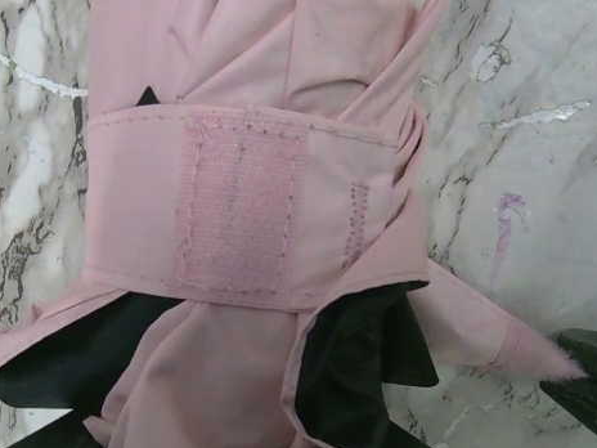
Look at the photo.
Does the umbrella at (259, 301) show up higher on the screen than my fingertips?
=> Yes.
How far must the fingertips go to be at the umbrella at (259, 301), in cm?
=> Measured from the fingertips, the umbrella at (259, 301) is 6.5 cm away.
